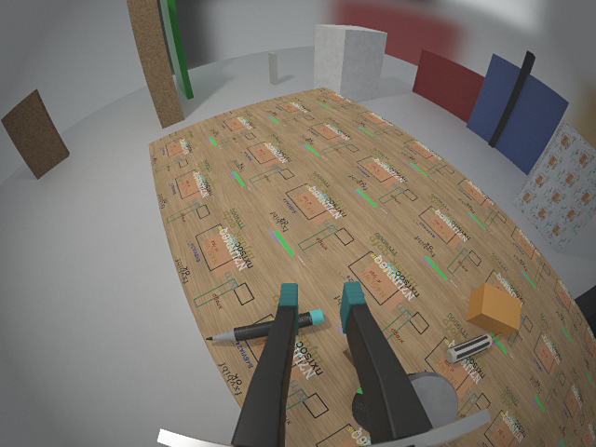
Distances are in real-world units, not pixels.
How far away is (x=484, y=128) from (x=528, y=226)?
1.203 metres

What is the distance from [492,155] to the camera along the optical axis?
160.7 cm

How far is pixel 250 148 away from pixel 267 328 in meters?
0.385

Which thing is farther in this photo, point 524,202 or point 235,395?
point 524,202

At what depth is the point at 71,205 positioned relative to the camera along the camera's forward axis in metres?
1.233

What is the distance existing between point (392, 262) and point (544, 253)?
1.720m

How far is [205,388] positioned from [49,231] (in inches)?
68.93

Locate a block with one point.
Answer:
(494, 310)

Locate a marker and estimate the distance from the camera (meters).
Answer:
(265, 327), 0.254 meters

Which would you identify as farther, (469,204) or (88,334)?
(88,334)

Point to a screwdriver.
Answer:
(469, 348)

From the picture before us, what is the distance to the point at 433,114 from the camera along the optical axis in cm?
200.5

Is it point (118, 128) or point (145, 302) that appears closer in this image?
point (145, 302)

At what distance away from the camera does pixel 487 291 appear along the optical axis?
247 mm

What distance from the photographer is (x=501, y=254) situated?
323mm

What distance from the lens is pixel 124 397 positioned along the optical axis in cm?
57.8

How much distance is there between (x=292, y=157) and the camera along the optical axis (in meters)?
0.472

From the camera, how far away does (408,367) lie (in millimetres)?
231

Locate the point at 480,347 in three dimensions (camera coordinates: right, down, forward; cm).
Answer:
(24.8, 16.8, 21.4)

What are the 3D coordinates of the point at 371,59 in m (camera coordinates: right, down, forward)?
(0.673, -1.513, 1.697)
